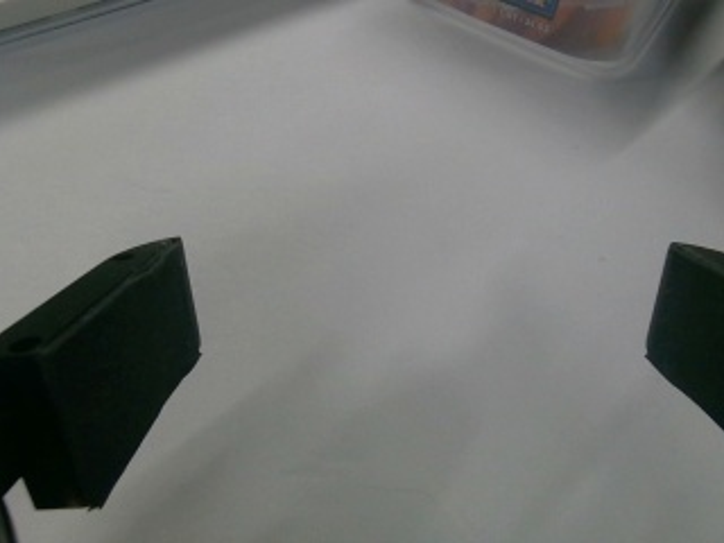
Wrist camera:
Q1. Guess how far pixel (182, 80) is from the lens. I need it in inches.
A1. approximately 8 inches

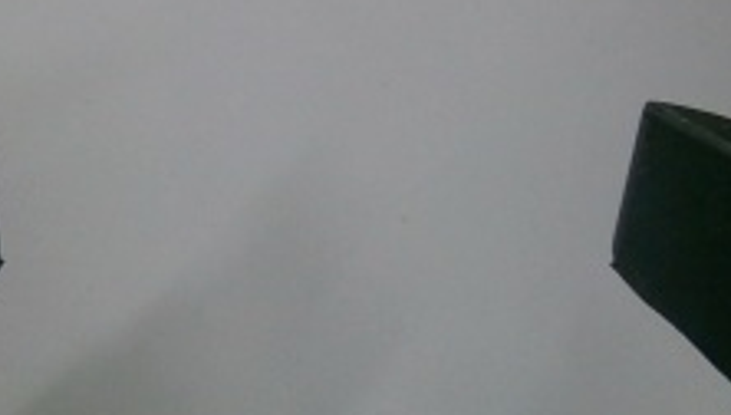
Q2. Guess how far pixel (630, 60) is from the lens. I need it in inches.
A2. approximately 10 inches

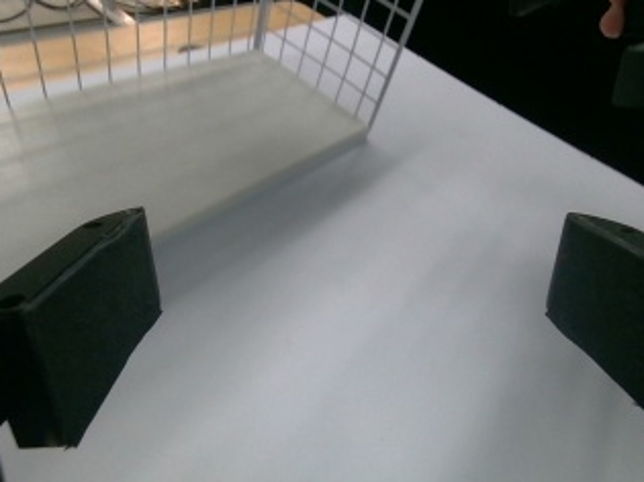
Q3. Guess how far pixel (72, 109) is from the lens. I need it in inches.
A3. approximately 13 inches

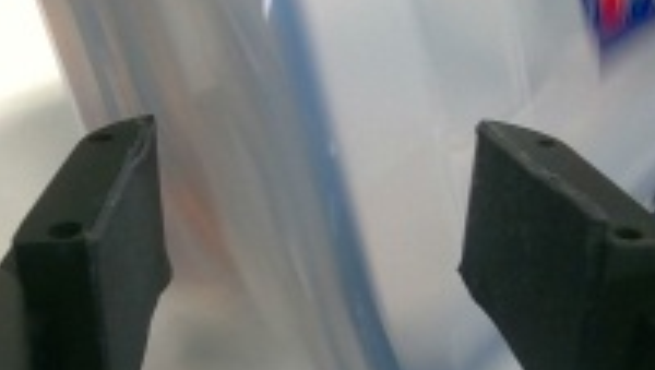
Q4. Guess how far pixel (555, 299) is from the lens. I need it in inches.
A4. approximately 4 inches

